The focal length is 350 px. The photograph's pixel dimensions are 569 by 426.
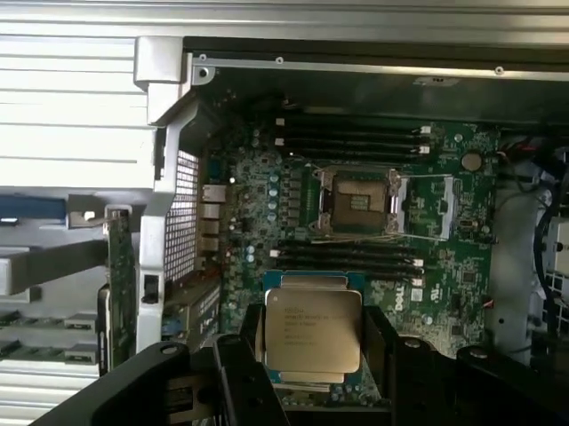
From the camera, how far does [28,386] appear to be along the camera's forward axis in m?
0.420

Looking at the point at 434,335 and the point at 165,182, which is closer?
the point at 165,182

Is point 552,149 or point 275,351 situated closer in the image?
point 275,351

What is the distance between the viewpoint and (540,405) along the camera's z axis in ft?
0.246

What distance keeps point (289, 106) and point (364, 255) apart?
0.174 m

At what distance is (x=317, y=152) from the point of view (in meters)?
0.372

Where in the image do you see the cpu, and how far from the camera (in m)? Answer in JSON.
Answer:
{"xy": [314, 330], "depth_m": 0.135}

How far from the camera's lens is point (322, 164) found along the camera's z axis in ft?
1.226

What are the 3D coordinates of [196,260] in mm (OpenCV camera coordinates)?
(-87, 43, 346)

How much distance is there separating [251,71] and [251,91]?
68 mm

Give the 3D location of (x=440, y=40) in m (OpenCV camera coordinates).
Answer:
(0.174, -0.197, 0.384)

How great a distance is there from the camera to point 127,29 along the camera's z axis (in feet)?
1.324

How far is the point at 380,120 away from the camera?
0.369 meters

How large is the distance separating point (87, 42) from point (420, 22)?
15.10 inches

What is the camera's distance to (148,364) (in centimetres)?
8.8

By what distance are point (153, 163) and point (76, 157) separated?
0.751ft

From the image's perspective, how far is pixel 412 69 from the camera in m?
0.221

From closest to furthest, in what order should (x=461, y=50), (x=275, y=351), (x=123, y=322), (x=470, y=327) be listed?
(x=275, y=351), (x=461, y=50), (x=123, y=322), (x=470, y=327)
